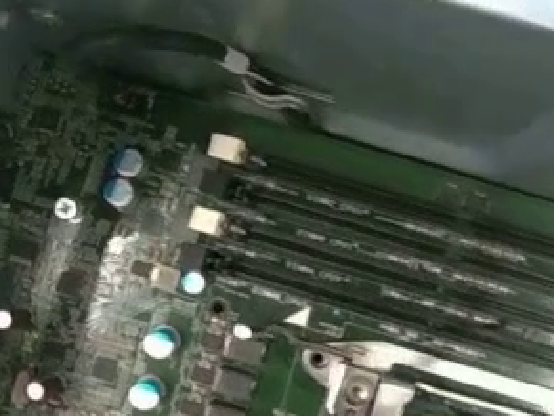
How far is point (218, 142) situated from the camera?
204mm

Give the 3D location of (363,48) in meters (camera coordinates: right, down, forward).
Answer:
(0.017, -0.030, 0.145)

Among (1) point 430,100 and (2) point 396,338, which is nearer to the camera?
(1) point 430,100

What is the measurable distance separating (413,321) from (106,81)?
0.113 metres

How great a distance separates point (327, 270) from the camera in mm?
218

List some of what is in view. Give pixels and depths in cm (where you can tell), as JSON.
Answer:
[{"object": "grey case wall", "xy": [333, 4]}, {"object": "cpu cover", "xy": [363, 407], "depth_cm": 21.2}]

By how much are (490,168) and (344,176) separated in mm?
41

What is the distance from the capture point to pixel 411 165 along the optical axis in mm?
218

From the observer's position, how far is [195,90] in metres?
0.219

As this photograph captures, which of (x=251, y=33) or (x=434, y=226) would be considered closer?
(x=251, y=33)

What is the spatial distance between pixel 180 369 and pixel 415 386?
6.7 centimetres

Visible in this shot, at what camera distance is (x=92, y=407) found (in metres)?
0.218

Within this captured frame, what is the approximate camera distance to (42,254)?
22.1 cm

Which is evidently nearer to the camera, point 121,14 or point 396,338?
point 121,14

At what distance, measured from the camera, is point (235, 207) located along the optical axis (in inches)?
8.51

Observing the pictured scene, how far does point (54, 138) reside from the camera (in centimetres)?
22.3

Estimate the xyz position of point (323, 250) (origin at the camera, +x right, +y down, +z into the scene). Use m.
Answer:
(0.014, 0.012, 0.218)

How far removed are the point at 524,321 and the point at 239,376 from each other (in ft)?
0.273
